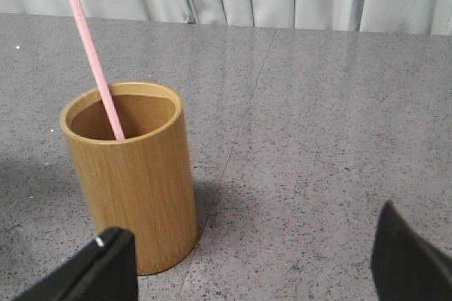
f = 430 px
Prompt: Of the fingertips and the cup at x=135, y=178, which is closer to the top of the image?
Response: the cup at x=135, y=178

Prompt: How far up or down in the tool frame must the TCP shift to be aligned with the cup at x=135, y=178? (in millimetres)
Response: down by 54 millimetres

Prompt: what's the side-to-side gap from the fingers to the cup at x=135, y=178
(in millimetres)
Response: left by 75 millimetres

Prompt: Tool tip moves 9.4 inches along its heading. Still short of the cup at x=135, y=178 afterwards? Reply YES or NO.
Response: NO

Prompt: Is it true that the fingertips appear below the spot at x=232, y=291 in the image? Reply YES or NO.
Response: NO

